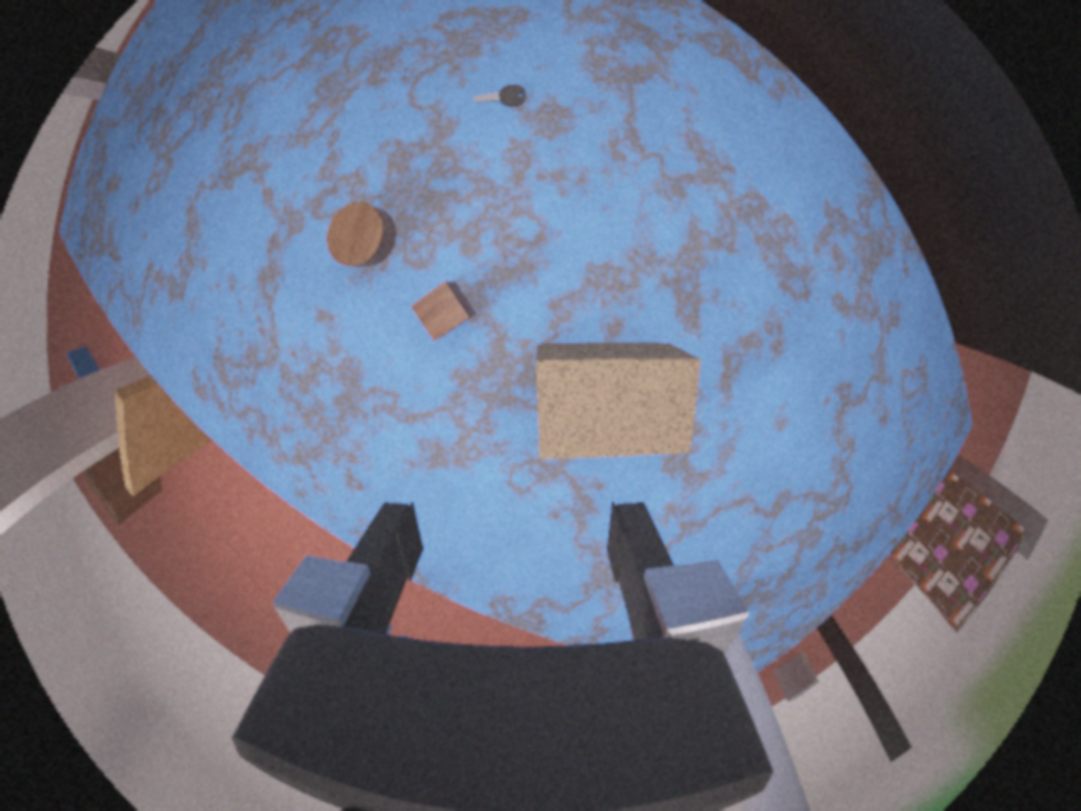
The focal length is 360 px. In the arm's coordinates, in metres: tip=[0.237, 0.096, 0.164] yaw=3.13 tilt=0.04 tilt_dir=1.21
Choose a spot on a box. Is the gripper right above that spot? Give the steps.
Box: at (615, 399)
Going straight down, the gripper lands at: (526, 403)
Offset right in the image: about 0.053 m
Offset up in the image: about 0.022 m
Image right, in the arm's axes = (cos(yaw), sin(yaw)) = (cos(3.13), sin(3.13)) = (-1.000, 0.012)
Image up, in the arm's axes = (-sin(yaw), cos(yaw)) = (-0.012, -1.000)
Move = offset right * image right + offset up * image up = 0.053 * (-1.000, 0.012) + 0.022 * (-0.012, -1.000) = (-0.053, -0.021) m
New position = tip + move = (0.237, 0.096) + (-0.053, -0.021) = (0.184, 0.075) m
Distance to move = sqrt((-0.053)^2 + (-0.021)^2) = 0.057 m
Lined up (within 0.02 m)? 0.057 >= 0.02, so no
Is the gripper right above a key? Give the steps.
Key: at (505, 95)
Going straight down, the gripper lands at: (526, 403)
Offset right in the image: about -0.012 m
Offset up in the image: about 0.226 m
Image right, in the arm's axes = (cos(yaw), sin(yaw)) = (cos(3.13), sin(3.13)) = (-1.000, 0.012)
Image up, in the arm's axes = (-sin(yaw), cos(yaw)) = (-0.012, -1.000)
Move = offset right * image right + offset up * image up = -0.012 * (-1.000, 0.012) + 0.226 * (-0.012, -1.000) = (0.009, -0.226) m
New position = tip + move = (0.237, 0.096) + (0.009, -0.226) = (0.246, -0.130) m
Distance to move = sqrt(0.009^2 + (-0.226)^2) = 0.226 m
Lined up (within 0.02 m)? 0.226 >= 0.02, so no
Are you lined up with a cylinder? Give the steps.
Cylinder: at (360, 235)
Going straight down, the gripper lands at: (526, 403)
Offset right in the image: about -0.104 m
Offset up in the image: about 0.126 m
Image right, in the arm's axes = (cos(yaw), sin(yaw)) = (cos(3.13), sin(3.13)) = (-1.000, 0.012)
Image up, in the arm's axes = (-sin(yaw), cos(yaw)) = (-0.012, -1.000)
Move = offset right * image right + offset up * image up = -0.104 * (-1.000, 0.012) + 0.126 * (-0.012, -1.000) = (0.102, -0.127) m
New position = tip + move = (0.237, 0.096) + (0.102, -0.127) = (0.339, -0.031) m
Distance to move = sqrt(0.102^2 + (-0.127)^2) = 0.163 m
Lined up (within 0.02 m)? 0.163 >= 0.02, so no
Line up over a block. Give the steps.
Block: at (443, 310)
Going straight down, the gripper lands at: (526, 403)
Offset right in the image: about -0.049 m
Offset up in the image: about 0.071 m
Image right, in the arm's axes = (cos(yaw), sin(yaw)) = (cos(3.13), sin(3.13)) = (-1.000, 0.012)
Image up, in the arm's axes = (-sin(yaw), cos(yaw)) = (-0.012, -1.000)
Move = offset right * image right + offset up * image up = -0.049 * (-1.000, 0.012) + 0.071 * (-0.012, -1.000) = (0.048, -0.072) m
New position = tip + move = (0.237, 0.096) + (0.048, -0.072) = (0.285, 0.024) m
Distance to move = sqrt(0.048^2 + (-0.072)^2) = 0.087 m
Lined up before moving (within 0.02 m)? 0.087 >= 0.02, so no
